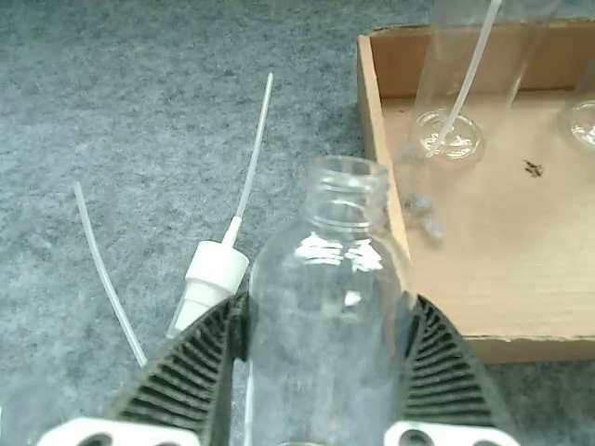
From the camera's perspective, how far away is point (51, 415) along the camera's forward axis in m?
0.162

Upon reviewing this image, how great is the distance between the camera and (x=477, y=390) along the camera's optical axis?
8.8 cm

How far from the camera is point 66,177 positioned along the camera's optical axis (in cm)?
22.3

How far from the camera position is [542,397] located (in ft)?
0.519

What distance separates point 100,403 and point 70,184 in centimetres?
11.5

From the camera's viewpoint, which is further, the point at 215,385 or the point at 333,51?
the point at 333,51

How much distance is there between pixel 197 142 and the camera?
0.759 feet

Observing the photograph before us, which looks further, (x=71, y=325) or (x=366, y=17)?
(x=366, y=17)

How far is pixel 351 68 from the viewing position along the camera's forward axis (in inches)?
10.14

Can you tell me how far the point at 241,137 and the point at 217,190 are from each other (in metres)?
0.036

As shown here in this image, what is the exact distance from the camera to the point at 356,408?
4.08 inches

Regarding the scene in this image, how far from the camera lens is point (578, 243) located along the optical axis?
0.620ft

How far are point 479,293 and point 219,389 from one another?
0.127 m

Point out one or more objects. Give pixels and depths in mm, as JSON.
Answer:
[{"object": "cardboard box", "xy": [372, 139], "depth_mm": 180}]

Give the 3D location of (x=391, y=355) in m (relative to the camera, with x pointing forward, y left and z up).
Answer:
(0.105, -0.021, -0.033)

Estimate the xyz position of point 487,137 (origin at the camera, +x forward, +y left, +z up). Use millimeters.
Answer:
(218, -93, 44)

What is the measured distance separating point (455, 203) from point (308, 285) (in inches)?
4.90
